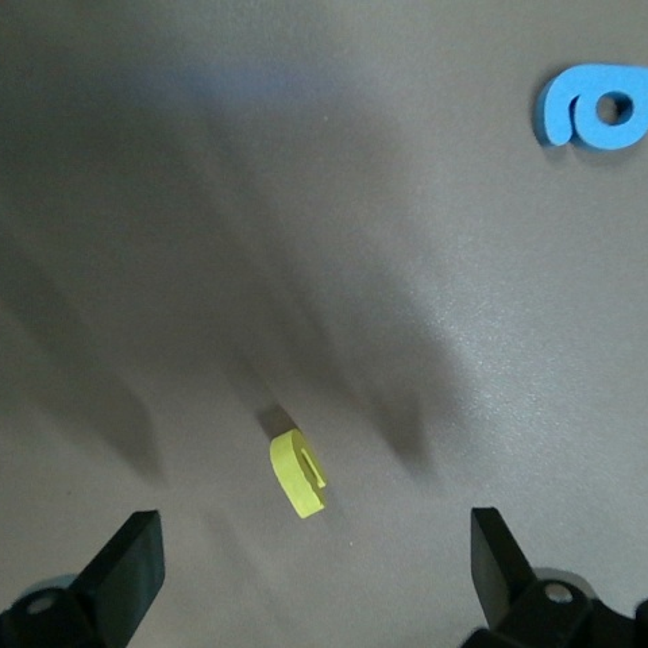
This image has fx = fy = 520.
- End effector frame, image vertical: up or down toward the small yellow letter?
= up
